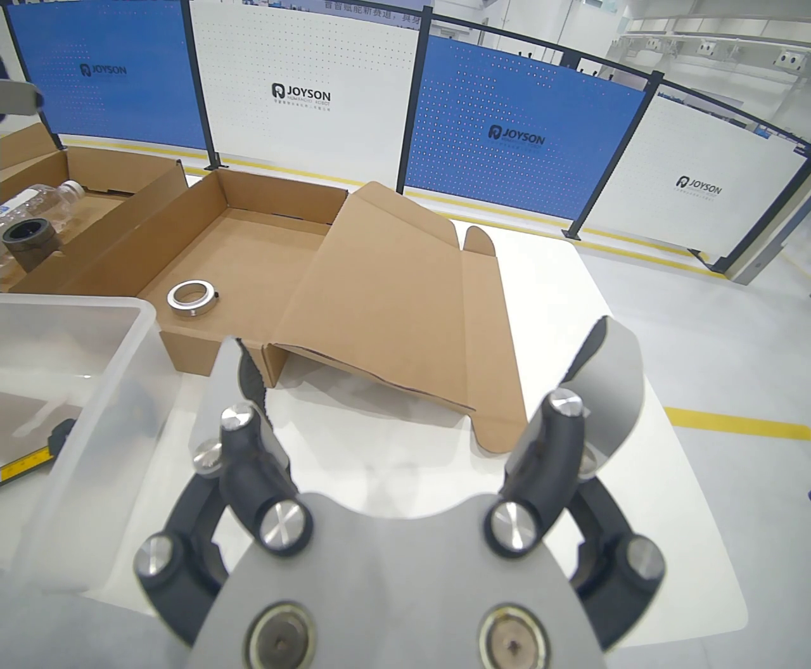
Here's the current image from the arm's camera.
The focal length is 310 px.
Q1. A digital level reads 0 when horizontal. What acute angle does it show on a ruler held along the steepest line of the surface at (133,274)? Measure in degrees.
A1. 85

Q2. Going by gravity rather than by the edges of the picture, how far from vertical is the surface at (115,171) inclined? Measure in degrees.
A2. 21

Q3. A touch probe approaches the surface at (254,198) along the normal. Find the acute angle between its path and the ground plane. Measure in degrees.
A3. 2

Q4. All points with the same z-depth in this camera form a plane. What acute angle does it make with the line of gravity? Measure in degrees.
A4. 48

